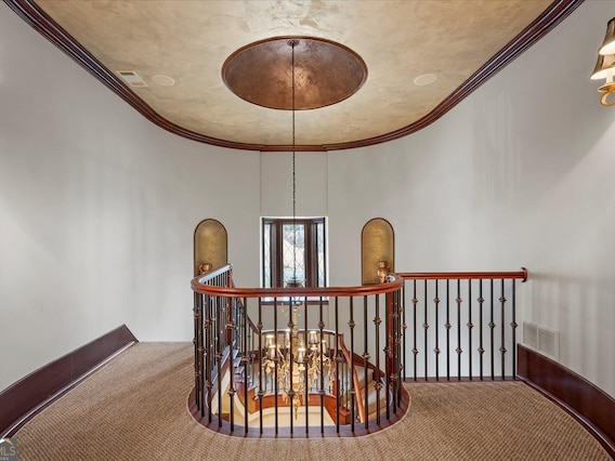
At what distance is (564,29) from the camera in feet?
9.03

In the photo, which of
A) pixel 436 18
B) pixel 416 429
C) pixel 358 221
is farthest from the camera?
pixel 358 221

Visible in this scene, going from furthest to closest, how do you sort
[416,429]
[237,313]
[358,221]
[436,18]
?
[358,221] > [237,313] > [436,18] > [416,429]

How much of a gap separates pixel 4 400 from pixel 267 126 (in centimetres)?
459

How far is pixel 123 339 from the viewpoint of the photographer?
3.98 meters

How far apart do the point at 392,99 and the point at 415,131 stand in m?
1.24

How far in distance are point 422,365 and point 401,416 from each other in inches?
131

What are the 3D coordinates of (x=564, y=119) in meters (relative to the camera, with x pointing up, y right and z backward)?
(0.85, 1.96, -2.75)

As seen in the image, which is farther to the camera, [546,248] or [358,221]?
[358,221]

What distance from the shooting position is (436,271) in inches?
203

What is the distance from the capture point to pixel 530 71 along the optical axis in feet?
10.3

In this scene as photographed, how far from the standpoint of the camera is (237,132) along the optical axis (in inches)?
232

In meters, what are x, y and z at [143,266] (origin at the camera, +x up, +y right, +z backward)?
(-0.49, -2.23, -4.67)

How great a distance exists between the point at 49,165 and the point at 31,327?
51.5 inches

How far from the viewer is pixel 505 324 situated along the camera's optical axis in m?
3.48

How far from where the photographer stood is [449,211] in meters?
4.75

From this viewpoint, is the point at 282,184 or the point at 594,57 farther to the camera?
the point at 282,184

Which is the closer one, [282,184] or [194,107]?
[194,107]

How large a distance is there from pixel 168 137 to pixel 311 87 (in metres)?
2.47

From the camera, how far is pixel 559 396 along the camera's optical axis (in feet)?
9.15

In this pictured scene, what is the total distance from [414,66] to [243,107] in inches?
89.6

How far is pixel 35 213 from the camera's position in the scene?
2660mm

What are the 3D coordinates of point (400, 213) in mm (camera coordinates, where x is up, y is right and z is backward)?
(291, 1596, -6124)
